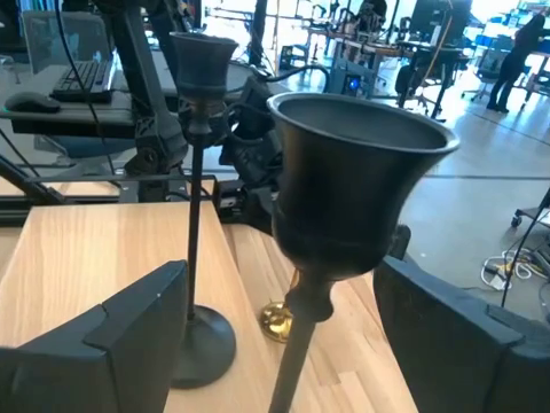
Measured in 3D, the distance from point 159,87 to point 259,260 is thirty-one centimetres.
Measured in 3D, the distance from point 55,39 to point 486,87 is five hundred sixty-two centimetres.
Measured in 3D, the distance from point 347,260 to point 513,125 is six hundred twenty-five centimetres.
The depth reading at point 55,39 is one hundred ninety-nine centimetres.
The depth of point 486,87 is five hundred fifty-six centimetres.
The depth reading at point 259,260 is sixty centimetres.
